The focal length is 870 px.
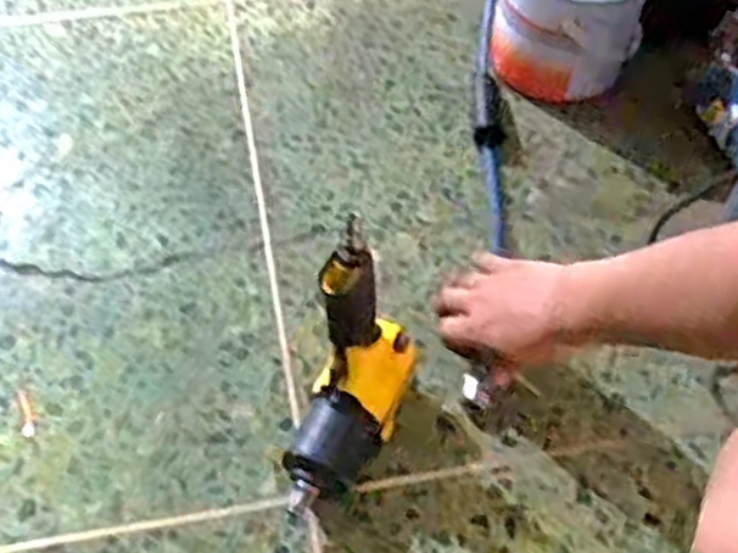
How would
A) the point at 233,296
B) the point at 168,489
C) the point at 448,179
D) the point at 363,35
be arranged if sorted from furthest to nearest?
1. the point at 363,35
2. the point at 448,179
3. the point at 233,296
4. the point at 168,489

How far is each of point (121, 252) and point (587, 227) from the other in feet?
1.541

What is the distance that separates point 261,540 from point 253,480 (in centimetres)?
4.8

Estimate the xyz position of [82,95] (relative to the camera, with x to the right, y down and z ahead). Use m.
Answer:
(-0.321, -0.202, 0.955)

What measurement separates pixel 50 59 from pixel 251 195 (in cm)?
31.5

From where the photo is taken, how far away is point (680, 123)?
0.969 m

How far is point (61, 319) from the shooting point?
0.808 meters

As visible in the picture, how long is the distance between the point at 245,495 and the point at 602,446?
304 mm

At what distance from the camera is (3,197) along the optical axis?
2.898 feet

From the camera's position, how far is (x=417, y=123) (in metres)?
0.964

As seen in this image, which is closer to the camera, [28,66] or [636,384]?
[636,384]

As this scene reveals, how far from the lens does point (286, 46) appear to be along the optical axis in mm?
1014

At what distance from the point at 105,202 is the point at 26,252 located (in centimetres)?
9.2

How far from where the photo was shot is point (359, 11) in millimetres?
1056

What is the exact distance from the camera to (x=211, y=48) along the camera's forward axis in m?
1.004

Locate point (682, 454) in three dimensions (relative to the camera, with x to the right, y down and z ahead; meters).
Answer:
(0.265, 0.149, 0.765)

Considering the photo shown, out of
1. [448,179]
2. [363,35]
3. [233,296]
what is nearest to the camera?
[233,296]

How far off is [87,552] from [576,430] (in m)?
0.414

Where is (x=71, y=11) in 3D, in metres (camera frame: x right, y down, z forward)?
(-0.364, -0.324, 1.034)

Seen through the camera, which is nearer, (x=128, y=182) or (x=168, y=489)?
(x=168, y=489)

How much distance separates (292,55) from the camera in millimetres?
1007

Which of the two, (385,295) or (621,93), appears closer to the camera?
(385,295)

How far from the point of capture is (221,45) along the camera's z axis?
1.006 m
